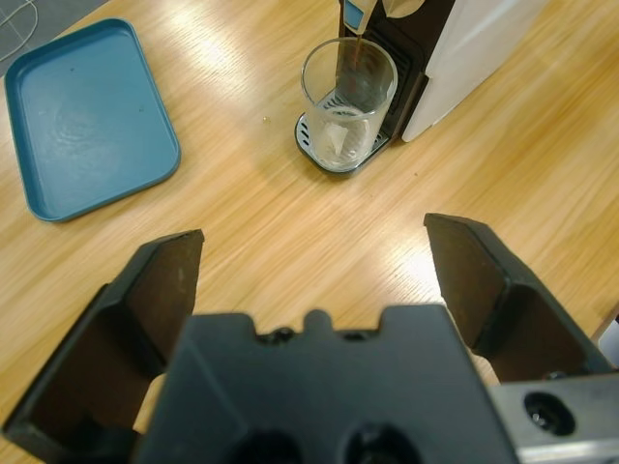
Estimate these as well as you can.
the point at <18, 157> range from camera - 12.1 in
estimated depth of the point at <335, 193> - 12.3 in
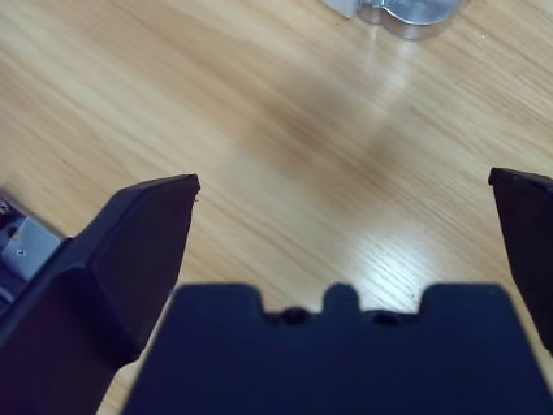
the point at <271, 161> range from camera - 12.1 in
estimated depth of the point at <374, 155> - 11.5 in
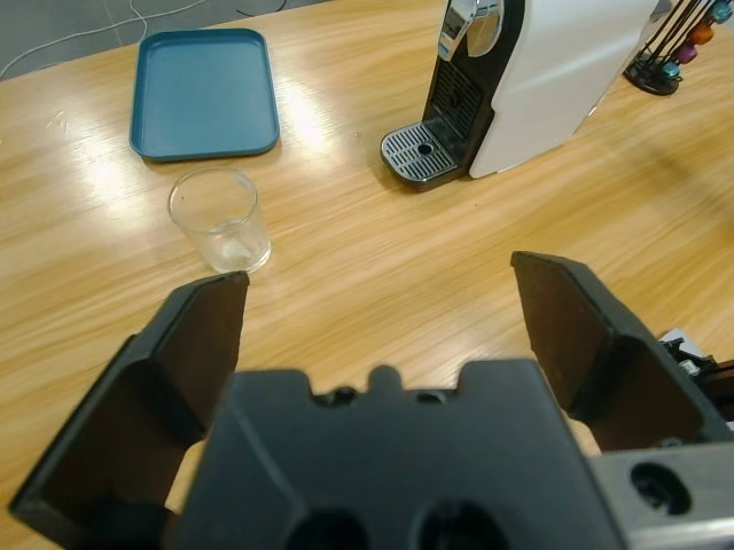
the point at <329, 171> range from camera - 16.6 in
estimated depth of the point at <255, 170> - 16.1 in
